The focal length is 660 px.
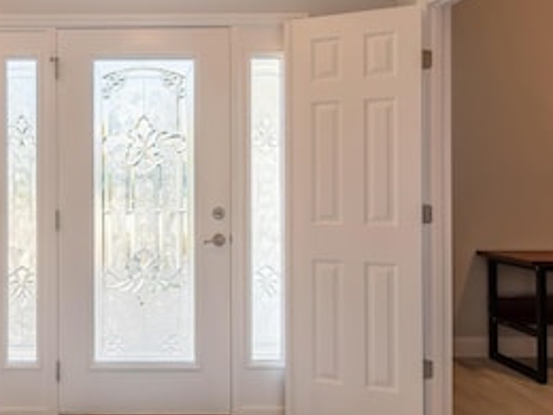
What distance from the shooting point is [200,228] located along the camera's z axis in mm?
3428

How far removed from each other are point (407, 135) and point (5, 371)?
2321 mm

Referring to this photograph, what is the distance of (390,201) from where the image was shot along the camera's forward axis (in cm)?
330

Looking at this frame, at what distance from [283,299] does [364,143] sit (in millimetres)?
903

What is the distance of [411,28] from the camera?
3.21 metres

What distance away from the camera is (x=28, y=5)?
10.4ft

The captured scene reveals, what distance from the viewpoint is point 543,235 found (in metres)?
5.12

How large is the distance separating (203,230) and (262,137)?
58 centimetres

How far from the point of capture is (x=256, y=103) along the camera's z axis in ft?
11.4

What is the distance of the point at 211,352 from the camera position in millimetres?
3484

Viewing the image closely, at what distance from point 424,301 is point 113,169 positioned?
163 cm

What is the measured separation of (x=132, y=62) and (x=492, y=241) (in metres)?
2.97

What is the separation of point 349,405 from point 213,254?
985 millimetres

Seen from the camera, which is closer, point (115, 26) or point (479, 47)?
point (115, 26)

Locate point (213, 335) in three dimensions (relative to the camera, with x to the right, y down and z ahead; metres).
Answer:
(-0.34, 0.66, 3.48)

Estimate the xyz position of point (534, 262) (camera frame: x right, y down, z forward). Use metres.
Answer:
(1.52, 0.33, 4.46)

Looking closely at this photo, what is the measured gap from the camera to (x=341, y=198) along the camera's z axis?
11.1ft

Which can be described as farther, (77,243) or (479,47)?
(479,47)

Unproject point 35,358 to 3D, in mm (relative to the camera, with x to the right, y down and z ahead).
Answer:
(-1261, 794, 3314)

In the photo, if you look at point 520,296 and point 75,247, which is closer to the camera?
point 75,247

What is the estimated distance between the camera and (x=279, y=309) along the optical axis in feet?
11.8
